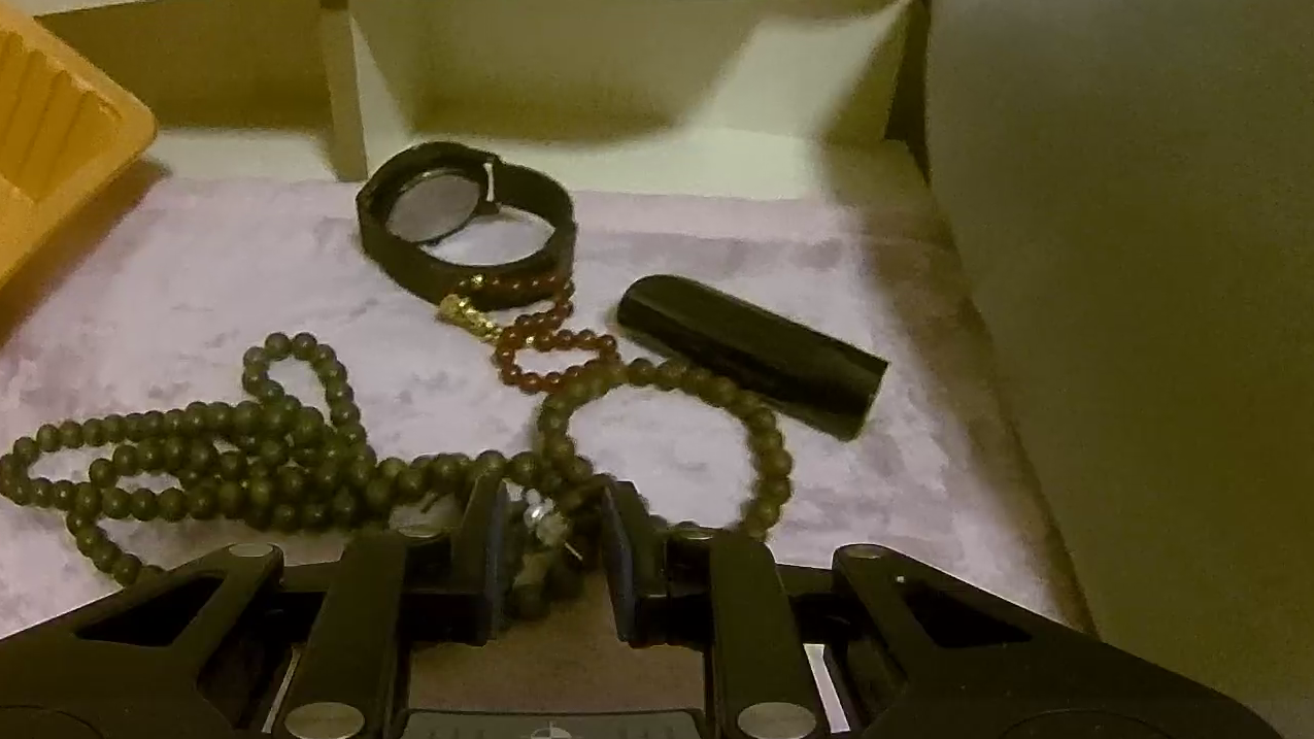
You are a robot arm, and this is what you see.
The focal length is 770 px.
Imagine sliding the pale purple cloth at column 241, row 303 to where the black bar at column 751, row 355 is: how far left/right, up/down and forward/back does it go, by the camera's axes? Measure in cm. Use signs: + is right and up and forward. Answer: [+15.7, -1.4, -3.8]
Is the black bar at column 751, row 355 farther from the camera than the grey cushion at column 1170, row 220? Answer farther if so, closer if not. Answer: farther
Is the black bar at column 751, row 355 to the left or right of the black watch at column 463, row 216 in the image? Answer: right
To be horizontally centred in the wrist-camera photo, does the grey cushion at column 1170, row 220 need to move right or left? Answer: left
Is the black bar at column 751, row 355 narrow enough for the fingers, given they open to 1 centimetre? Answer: no
